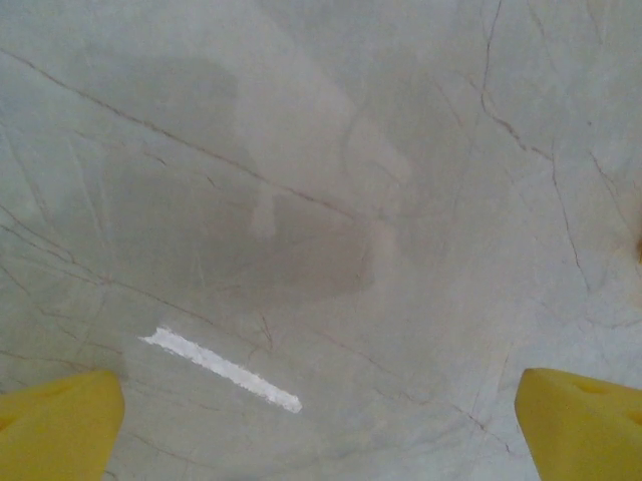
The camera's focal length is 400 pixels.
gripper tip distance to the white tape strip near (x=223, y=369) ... 30 mm
